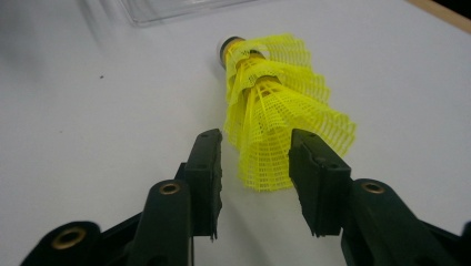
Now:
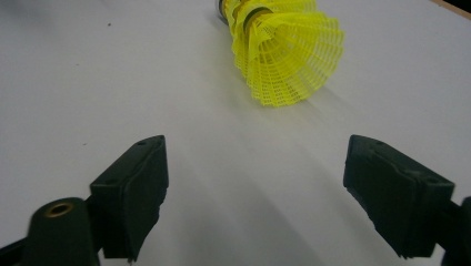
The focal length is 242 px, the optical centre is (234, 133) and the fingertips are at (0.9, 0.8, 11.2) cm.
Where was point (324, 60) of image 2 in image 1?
[333, 141]
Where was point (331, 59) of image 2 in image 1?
[341, 143]
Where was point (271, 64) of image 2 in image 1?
[274, 141]
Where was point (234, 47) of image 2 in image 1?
[230, 111]
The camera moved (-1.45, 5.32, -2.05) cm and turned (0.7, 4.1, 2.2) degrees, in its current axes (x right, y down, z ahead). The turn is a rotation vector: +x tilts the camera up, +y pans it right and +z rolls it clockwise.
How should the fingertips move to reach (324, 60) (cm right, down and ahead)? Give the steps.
In image 1: (333, 141)
Lens distortion: small
With the camera's turn undone = (333, 141) rotated by (-0.7, -4.1, -2.2) degrees = (314, 140)
Parallax in y = 140 − 60 = 80 px
Pixels from centre = 140 − 133 = 7 px
Depth = (focal length × move down − pixels from centre × move ahead) / parallax = (242 × 5.32 − 7 × (-2.05)) / 80 = (1287.44 − (-14.35)) / 80 = 1301.79 / 80 = 16.3 cm
Right of the camera = (x − centre x) × depth / focal length = (324 − 234) × 16.3 / 242 = 6.1 cm
Down from the camera = (y − centre y) × depth / focal length = (60 − 133) × 16.3 / 242 = -4.9 cm
Offset = (right, down, depth) − fingertips = (6.1, -4.9, 16.3) − (0.9, 0.8, 11.2) = (5.2, -5.7, 5.1) cm
Between the fingers? no
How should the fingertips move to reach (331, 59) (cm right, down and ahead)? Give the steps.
In image 1: (341, 143)
Lens distortion: small
With the camera's turn undone = (341, 143) rotated by (-0.7, -4.1, -2.2) degrees = (321, 142)
Parallax in y = 142 − 59 = 83 px
Pixels from centre = 142 − 133 = 9 px
Depth = (focal length × move down − pixels from centre × move ahead) / parallax = (242 × 5.32 − 9 × (-2.05)) / 83 = (1287.44 − (-18.45)) / 83 = 1305.89 / 83 = 15.7 cm
Right of the camera = (x − centre x) × depth / focal length = (331 − 234) × 15.7 / 242 = 6.3 cm
Down from the camera = (y − centre y) × depth / focal length = (59 − 133) × 15.7 / 242 = -4.8 cm
Offset = (right, down, depth) − fingertips = (6.3, -4.8, 15.7) − (0.9, 0.8, 11.2) = (5.4, -5.6, 4.5) cm
Between the fingers? no
